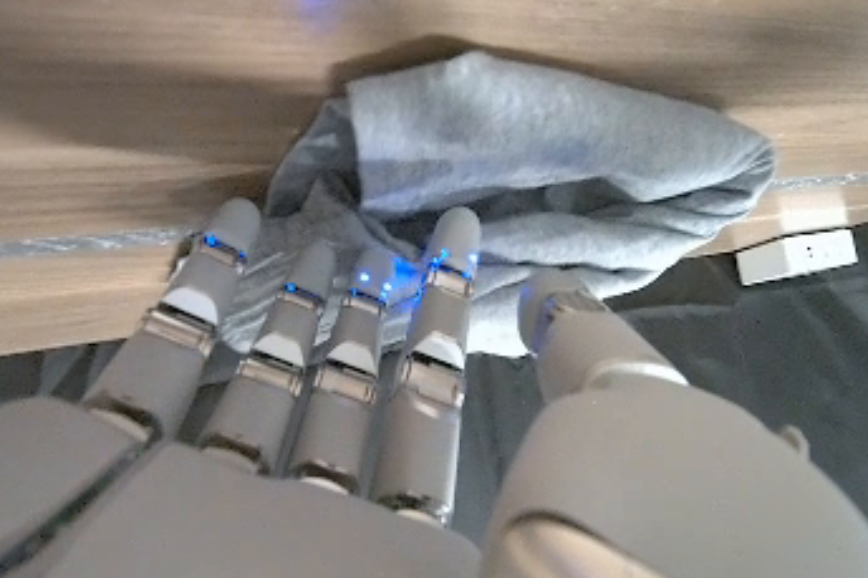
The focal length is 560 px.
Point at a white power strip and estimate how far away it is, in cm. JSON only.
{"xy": [803, 253], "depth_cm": 72.9}
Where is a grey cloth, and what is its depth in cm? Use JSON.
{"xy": [528, 142], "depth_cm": 15.8}
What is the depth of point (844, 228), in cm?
77.1
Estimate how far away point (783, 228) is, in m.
0.649
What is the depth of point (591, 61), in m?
0.168
